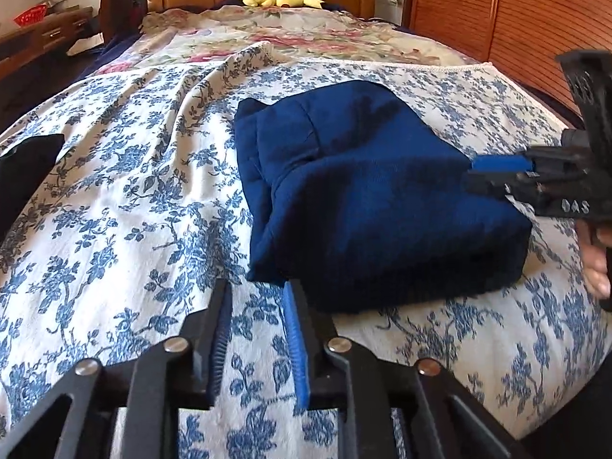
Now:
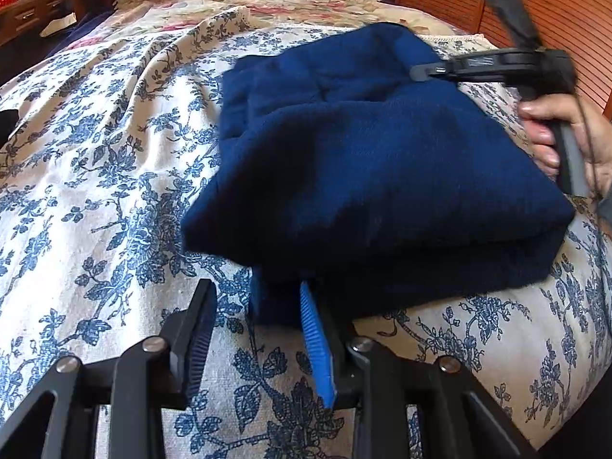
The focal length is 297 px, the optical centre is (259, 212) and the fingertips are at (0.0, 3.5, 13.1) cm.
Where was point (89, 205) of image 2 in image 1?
[146, 227]
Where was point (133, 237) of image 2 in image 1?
[191, 255]
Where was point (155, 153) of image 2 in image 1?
[199, 185]
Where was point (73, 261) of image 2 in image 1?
[140, 272]
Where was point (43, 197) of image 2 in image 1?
[101, 218]
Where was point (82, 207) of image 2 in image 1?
[141, 228]
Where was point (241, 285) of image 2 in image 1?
[276, 291]
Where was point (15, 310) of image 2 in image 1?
[88, 309]
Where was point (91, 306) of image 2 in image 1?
[160, 306]
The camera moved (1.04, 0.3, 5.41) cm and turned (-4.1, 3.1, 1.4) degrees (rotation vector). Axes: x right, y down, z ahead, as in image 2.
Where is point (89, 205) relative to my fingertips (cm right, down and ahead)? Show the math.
In image 1: (146, 227)
Lens distortion: too large to triangulate
Estimated depth: about 18.9 cm
Right of the camera: about -12.2 cm
Down from the camera: about -0.5 cm
Offset = (right, down, depth) - fingertips = (-12.2, -0.5, 18.9) - (0.0, 3.5, 13.1) = (-12.2, -4.0, 5.8) cm
Is that point where the fingertips would close? no
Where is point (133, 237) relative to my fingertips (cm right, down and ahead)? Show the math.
In image 1: (191, 255)
Lens distortion: too large to triangulate
Estimated depth: about 15.8 cm
Right of the camera: about -7.2 cm
Down from the camera: about 1.4 cm
Offset = (right, down, depth) - fingertips = (-7.2, 1.4, 15.8) - (0.0, 3.5, 13.1) = (-7.2, -2.1, 2.7) cm
Is that point where the fingertips would close? no
